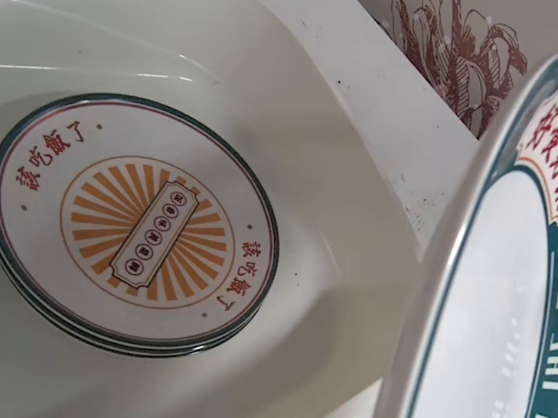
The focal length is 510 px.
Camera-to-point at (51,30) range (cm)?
39.7
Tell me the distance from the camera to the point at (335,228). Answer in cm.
42.0
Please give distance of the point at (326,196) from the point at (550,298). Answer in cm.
25.2
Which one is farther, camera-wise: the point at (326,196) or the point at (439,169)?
point at (439,169)
